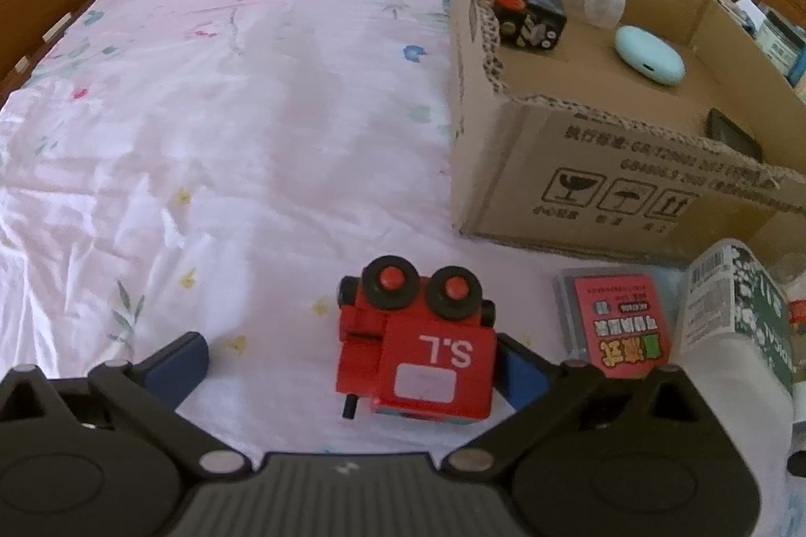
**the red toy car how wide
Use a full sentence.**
The red toy car measures 1.9 in across.

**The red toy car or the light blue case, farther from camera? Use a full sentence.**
Of the two, the red toy car and the light blue case, the farther is the light blue case.

